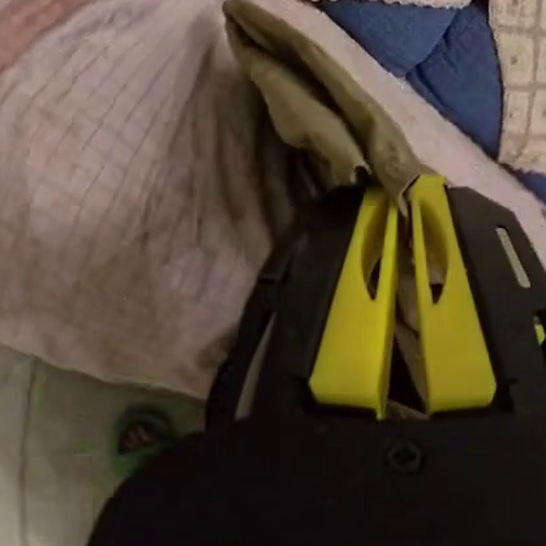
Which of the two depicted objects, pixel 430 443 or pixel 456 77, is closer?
pixel 430 443

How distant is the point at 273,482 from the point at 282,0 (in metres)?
0.781

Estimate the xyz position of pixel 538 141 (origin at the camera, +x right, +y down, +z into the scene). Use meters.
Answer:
(0.918, -0.438, 0.986)

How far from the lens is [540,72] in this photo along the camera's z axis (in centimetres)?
82.8

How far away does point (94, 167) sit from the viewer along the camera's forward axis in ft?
0.996

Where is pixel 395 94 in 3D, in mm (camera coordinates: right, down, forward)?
(263, -403, 730)

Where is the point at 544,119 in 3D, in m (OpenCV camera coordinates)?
(0.913, -0.506, 0.933)

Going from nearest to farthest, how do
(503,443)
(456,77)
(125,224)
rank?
(503,443)
(125,224)
(456,77)

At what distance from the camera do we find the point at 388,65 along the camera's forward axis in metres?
0.862

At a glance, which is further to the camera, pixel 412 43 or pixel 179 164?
pixel 412 43

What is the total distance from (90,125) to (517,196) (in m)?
1.243

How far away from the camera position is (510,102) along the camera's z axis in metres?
0.885

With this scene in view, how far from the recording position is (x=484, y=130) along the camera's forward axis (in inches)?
38.86

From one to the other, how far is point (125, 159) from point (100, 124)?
0.040 metres

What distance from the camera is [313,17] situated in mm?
651

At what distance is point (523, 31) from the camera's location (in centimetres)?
75.5

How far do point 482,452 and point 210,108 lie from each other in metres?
0.413

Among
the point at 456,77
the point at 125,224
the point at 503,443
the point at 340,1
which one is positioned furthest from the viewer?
the point at 456,77

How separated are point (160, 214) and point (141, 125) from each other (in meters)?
0.085

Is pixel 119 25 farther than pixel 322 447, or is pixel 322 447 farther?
pixel 119 25

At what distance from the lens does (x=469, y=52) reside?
824 mm

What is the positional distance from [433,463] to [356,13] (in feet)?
3.142

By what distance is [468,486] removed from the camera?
47mm
